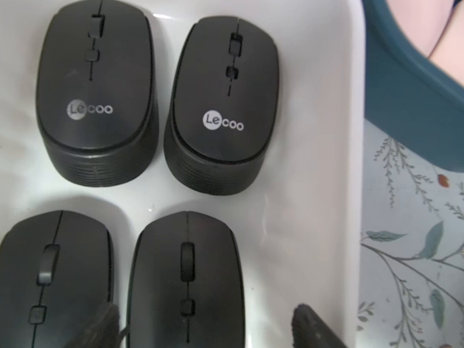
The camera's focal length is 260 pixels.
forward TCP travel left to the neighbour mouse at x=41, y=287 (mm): 21
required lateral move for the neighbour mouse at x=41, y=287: left
